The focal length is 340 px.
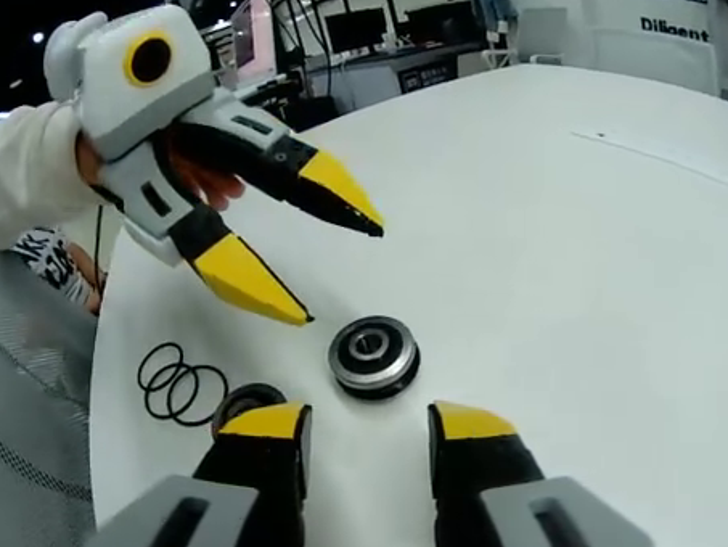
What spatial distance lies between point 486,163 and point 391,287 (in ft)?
0.630

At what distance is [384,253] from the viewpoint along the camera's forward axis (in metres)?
0.243

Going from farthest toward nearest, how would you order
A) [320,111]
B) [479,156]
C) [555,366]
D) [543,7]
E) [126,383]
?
[320,111] > [543,7] > [479,156] > [126,383] > [555,366]

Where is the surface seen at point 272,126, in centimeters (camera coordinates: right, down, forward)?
(-4.8, -7.6, 16.1)

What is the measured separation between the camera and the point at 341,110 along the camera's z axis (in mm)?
2412

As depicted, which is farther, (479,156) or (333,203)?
(479,156)

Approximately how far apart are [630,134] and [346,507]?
477 millimetres

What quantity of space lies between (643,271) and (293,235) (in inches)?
10.89

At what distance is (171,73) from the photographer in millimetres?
124

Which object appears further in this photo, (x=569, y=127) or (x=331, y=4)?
(x=331, y=4)

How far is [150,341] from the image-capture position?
227 mm

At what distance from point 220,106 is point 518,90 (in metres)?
0.604

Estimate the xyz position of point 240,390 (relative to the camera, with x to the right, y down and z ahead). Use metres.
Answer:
(-0.060, 0.058, 0.153)

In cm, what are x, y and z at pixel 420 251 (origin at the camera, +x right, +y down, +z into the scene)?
(3.9, -1.5, 23.5)

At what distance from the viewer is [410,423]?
0.461ft

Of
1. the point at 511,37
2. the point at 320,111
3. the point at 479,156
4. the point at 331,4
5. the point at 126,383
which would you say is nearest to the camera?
the point at 126,383

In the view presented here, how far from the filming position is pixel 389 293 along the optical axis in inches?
8.28

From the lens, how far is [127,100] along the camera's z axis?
0.111m

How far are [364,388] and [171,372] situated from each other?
14.0 cm

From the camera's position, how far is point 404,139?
43.4 centimetres

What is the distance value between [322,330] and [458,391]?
8.9cm

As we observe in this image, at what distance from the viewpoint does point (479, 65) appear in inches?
77.78

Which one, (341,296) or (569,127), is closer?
(341,296)
